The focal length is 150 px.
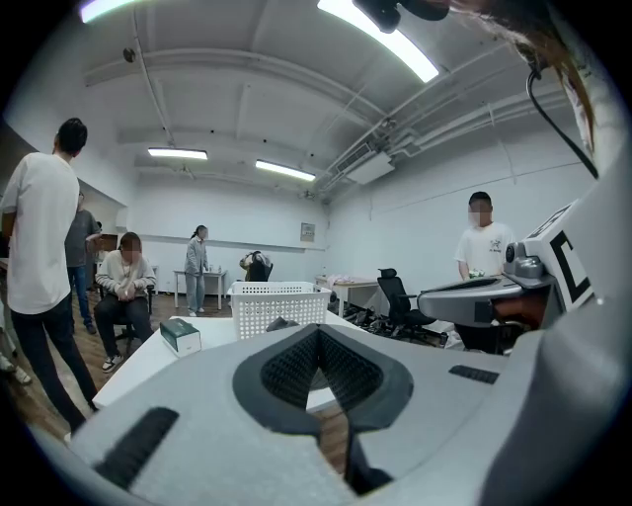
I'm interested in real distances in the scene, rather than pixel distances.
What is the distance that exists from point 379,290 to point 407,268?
789 mm

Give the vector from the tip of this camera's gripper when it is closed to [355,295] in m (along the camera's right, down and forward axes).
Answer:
(0.967, 1.004, 3.447)

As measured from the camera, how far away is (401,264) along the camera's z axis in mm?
2553

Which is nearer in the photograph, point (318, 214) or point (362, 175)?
point (362, 175)

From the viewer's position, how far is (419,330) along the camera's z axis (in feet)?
5.686

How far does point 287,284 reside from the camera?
70.7 cm

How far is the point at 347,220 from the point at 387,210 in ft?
4.406

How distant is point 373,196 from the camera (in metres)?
3.260

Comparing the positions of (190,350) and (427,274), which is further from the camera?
(427,274)

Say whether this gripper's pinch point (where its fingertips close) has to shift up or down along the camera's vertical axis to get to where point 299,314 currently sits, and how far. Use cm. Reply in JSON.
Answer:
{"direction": "down", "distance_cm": 15.6}

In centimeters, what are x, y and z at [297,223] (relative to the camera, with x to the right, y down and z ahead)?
(-55.9, -89.2, 455.0)

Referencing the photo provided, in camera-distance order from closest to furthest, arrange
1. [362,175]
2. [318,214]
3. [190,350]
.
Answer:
[190,350]
[362,175]
[318,214]

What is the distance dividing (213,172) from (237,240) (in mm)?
1890

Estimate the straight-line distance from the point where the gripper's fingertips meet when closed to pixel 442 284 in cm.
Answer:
265.3

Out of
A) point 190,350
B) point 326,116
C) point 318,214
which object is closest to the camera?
point 190,350

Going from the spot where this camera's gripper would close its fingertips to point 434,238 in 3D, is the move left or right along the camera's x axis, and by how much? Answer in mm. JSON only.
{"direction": "right", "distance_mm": 1915}

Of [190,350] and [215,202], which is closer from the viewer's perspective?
[190,350]

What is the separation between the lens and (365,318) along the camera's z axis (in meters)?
2.586

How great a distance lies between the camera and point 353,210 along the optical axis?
12.796ft

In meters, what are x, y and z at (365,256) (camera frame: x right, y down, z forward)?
(1.170, 0.092, 3.372)

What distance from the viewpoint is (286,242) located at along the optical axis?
438.4 centimetres

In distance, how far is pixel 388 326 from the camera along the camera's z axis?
7.061 feet

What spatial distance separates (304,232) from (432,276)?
11.757ft

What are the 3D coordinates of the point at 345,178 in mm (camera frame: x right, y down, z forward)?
(778, -1968, 3670)

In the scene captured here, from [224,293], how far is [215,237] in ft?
4.880

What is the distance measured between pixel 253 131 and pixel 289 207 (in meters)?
2.342

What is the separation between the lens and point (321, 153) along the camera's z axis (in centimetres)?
307.1
